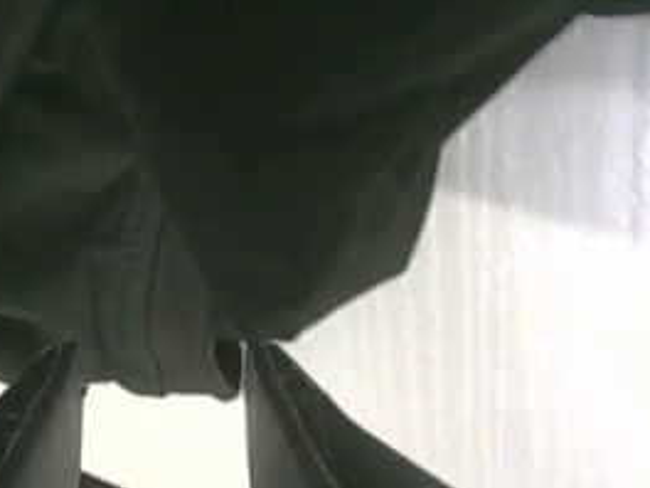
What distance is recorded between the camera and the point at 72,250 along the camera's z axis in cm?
18.7

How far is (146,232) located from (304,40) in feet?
0.244

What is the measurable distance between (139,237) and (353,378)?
0.076 m

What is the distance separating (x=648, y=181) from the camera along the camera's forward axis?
0.154 meters

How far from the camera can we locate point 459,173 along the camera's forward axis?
6.67 inches

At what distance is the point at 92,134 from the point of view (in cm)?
16.3

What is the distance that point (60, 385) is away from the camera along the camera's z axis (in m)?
0.127

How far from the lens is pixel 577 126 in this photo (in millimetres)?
152

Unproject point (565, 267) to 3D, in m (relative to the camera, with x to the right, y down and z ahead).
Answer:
(0.041, 0.004, 0.175)

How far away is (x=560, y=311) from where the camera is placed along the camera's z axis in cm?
18.5

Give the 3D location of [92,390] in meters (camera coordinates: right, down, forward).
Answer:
(-0.079, 0.050, 0.317)

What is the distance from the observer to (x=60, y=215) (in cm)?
18.2

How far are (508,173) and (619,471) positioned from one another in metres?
0.082

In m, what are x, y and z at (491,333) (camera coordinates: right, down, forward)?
(0.032, 0.018, 0.198)

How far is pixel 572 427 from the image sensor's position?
209 millimetres
